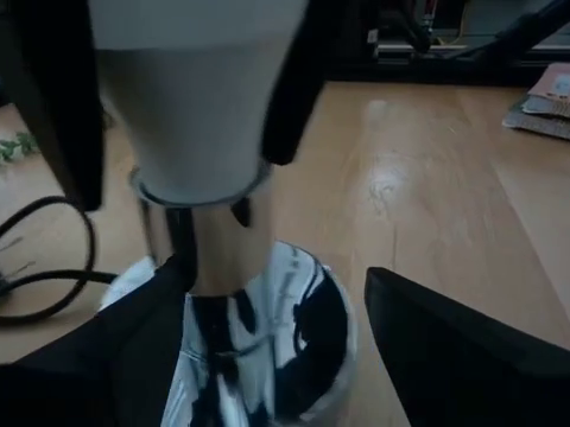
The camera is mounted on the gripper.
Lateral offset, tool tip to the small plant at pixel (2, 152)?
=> 204mm left
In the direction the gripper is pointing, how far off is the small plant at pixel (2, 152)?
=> 213mm
